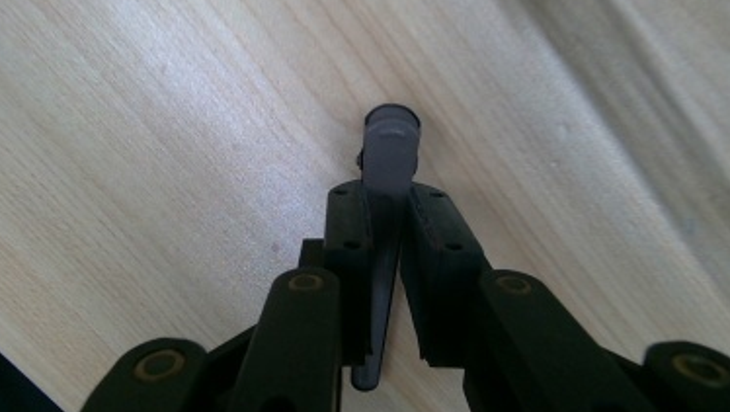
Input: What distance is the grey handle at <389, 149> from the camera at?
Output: around 8.6 cm
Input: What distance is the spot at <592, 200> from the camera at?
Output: around 11.0 cm
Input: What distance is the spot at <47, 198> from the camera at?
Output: around 11.9 cm
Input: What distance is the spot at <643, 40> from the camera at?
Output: around 10.1 cm
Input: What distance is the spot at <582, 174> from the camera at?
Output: around 10.9 cm
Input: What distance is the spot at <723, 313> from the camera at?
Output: around 11.6 cm
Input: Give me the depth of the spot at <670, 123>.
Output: around 10.5 cm
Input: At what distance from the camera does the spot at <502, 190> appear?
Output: around 11.1 cm
